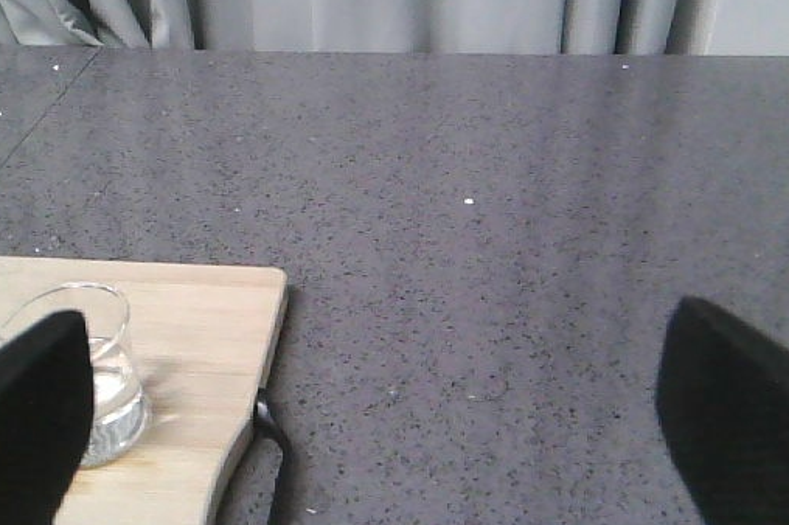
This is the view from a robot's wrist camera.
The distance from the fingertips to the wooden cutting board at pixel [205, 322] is 29.1 cm.
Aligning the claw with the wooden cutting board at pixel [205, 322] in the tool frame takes 8.9 cm to the left and 14.6 cm down.
